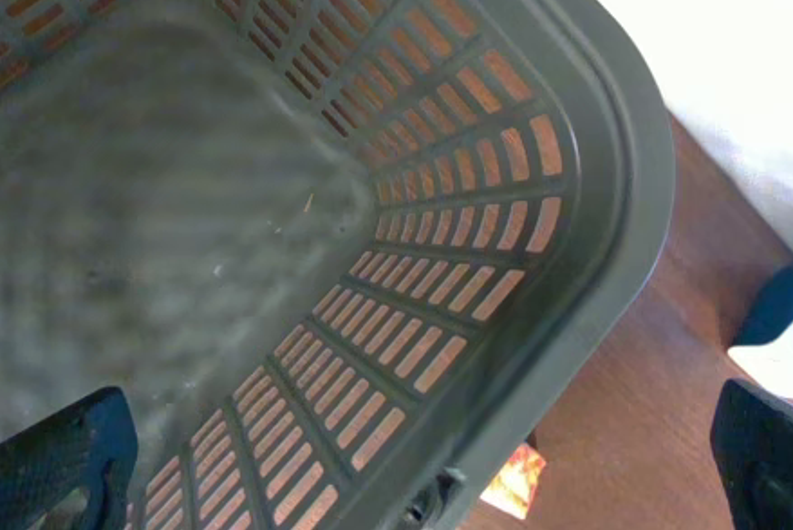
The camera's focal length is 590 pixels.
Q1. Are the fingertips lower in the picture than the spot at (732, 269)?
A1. yes

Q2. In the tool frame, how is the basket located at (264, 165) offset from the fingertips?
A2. 117 mm left, 83 mm down, 318 mm forward

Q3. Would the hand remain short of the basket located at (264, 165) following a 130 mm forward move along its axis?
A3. yes

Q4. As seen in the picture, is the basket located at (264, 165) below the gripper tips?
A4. no

